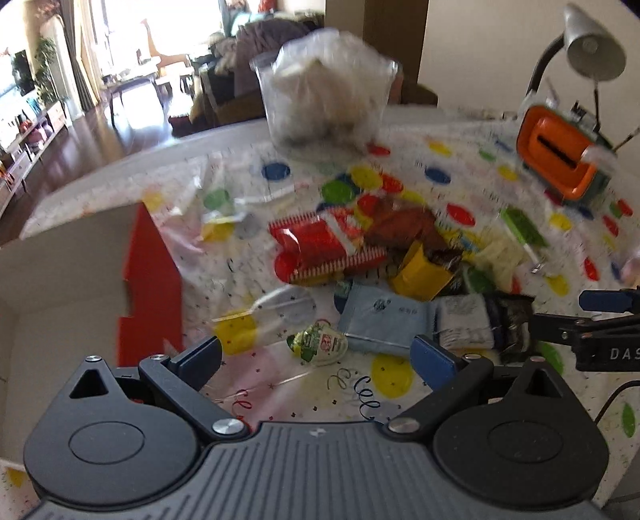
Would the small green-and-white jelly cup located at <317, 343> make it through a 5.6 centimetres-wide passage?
yep
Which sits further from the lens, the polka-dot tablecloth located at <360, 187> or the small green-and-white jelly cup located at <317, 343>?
the polka-dot tablecloth
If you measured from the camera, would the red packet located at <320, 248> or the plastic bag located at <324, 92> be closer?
the red packet
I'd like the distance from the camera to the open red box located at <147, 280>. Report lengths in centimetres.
20.4 centimetres
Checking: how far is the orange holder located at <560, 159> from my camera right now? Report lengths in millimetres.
382 millimetres
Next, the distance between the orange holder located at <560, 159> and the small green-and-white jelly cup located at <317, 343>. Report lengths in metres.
0.529 metres
